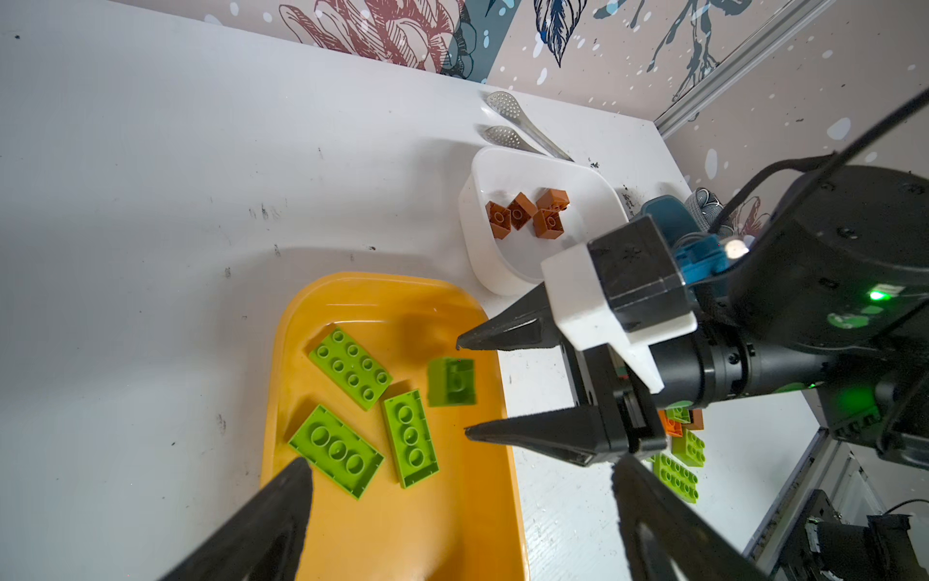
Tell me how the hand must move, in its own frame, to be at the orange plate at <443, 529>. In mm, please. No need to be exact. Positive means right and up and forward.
(-13, -195, 91)
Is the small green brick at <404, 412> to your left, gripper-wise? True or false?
True
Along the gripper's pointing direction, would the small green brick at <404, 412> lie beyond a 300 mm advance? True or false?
False
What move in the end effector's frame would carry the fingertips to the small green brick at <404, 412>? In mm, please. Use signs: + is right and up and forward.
(-46, -125, 139)
